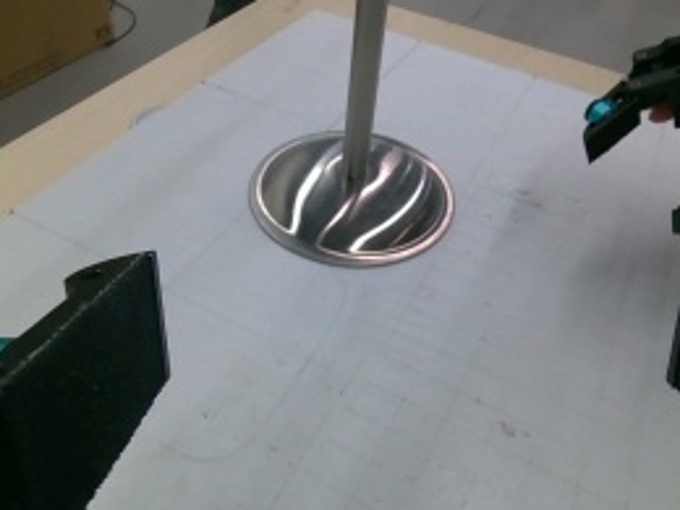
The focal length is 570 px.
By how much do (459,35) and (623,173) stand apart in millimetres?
276

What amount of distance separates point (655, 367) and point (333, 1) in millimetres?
552

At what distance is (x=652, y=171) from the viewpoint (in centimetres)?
46.2

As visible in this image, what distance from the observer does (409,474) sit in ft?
0.90

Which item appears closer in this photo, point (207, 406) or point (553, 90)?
point (207, 406)

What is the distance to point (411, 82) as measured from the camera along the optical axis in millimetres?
529

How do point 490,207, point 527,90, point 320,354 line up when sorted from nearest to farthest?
point 320,354
point 490,207
point 527,90

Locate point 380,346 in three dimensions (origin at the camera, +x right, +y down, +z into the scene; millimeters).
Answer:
(24, 53, 327)

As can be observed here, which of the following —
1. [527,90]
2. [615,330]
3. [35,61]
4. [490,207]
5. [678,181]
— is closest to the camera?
[615,330]

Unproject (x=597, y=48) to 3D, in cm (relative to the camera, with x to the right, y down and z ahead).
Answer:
(92.9, -74.5, 198.9)

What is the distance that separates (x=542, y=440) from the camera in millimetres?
292

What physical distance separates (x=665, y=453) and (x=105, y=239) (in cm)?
35.0

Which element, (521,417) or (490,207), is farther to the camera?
(490,207)

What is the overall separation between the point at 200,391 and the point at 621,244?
0.30 metres

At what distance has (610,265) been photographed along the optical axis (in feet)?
1.26

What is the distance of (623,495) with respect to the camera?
0.27 metres

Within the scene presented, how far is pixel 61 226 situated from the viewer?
0.38 m

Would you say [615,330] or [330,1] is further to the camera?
[330,1]

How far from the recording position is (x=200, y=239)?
37.5cm

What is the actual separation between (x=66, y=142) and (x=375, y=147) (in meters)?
0.24

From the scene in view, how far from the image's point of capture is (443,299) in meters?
0.35

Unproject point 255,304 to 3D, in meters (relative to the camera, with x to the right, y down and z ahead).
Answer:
(-0.050, 0.030, 0.342)

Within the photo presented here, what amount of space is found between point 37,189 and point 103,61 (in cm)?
147.4
